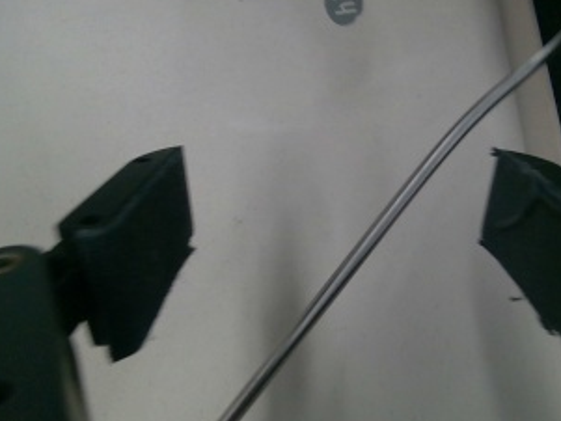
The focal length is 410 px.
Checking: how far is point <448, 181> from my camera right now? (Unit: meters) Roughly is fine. 0.17 m
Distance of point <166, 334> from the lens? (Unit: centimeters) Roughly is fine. 16 cm
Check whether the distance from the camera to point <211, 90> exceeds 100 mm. yes
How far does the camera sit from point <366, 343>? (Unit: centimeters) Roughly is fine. 15 cm
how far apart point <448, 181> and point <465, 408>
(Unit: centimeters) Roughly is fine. 9 cm
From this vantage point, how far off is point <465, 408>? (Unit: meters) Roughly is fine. 0.14 m
